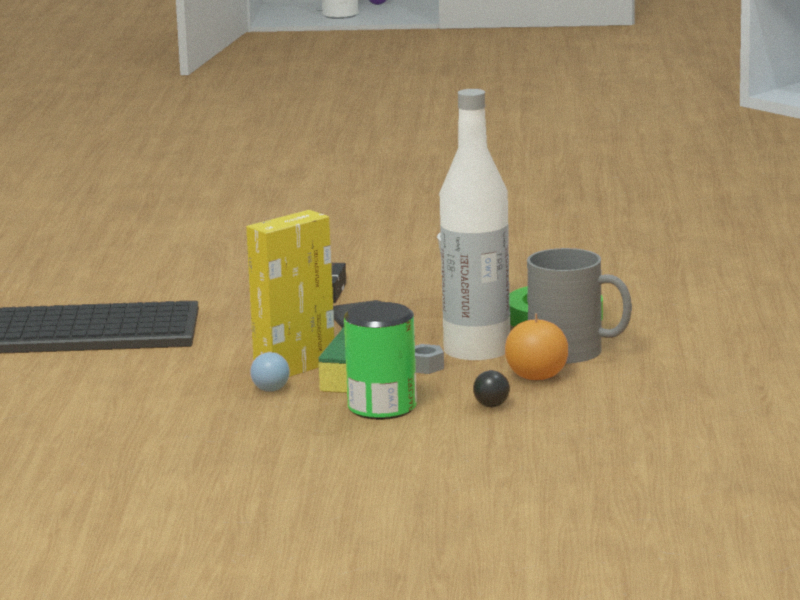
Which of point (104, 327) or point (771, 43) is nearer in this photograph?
point (104, 327)

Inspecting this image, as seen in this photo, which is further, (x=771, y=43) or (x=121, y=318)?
(x=771, y=43)

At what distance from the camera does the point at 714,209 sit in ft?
10.713

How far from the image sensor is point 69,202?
11.132ft

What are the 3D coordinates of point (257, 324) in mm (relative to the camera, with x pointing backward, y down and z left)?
(-2691, 27, 158)

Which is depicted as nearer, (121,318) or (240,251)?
(121,318)

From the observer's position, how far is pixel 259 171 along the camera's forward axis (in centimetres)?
351.5

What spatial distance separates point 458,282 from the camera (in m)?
2.716

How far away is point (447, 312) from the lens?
2.742 meters

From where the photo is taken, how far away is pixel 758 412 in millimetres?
2562

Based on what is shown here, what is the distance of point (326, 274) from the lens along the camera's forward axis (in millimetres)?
2706

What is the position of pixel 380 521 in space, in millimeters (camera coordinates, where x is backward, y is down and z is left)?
(-2325, 212, 19)

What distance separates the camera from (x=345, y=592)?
218.0 centimetres

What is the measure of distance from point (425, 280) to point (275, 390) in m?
0.414

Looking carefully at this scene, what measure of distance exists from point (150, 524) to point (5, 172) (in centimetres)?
132.5

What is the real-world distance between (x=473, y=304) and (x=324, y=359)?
0.624 ft

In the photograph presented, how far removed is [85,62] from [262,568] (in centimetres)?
212.8
